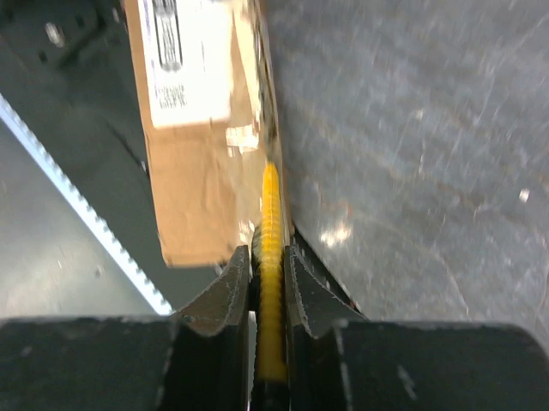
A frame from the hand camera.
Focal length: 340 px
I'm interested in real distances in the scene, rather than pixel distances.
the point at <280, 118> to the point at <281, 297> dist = 6.9 in
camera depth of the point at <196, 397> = 1.8 in
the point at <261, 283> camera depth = 4.4 in
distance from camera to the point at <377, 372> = 1.2 in
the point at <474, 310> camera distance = 10.2 in
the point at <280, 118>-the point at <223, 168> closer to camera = the point at <223, 168>
